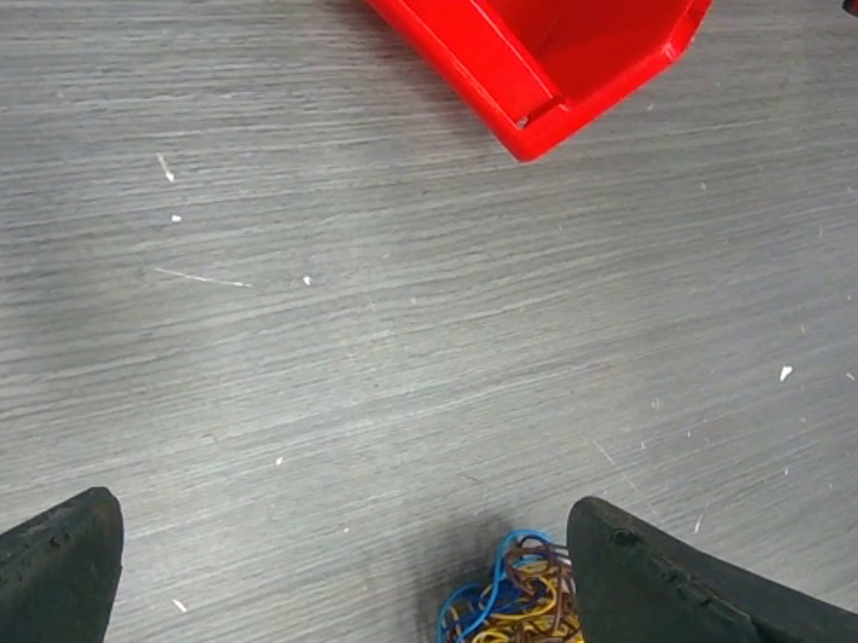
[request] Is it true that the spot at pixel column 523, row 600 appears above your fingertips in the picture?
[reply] No.
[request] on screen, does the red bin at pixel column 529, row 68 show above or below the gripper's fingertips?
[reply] In the photo, the red bin at pixel column 529, row 68 is above the gripper's fingertips.
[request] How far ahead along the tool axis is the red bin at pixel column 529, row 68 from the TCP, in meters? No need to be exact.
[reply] 0.19 meters along the approach axis.
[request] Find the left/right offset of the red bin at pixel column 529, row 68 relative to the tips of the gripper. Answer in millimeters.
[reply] Roughly 67 millimeters to the right for the red bin at pixel column 529, row 68.
